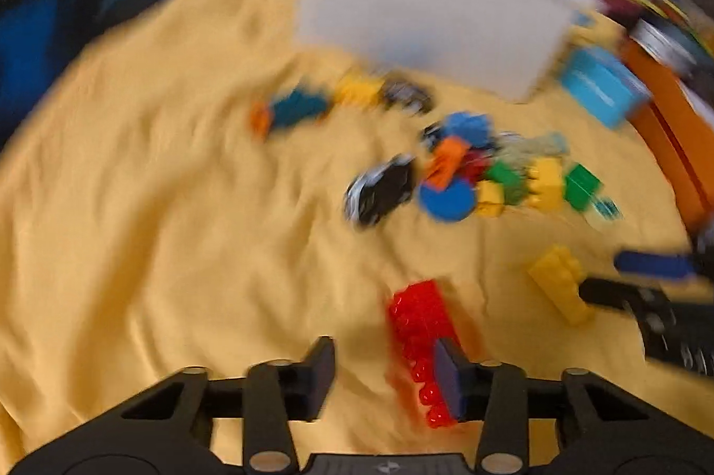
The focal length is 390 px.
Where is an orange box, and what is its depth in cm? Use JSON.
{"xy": [451, 150], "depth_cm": 23.9}
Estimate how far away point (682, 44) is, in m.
0.434
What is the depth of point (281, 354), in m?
0.177
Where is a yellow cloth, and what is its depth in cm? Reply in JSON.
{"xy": [138, 240], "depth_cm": 18.1}
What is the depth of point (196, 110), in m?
0.243
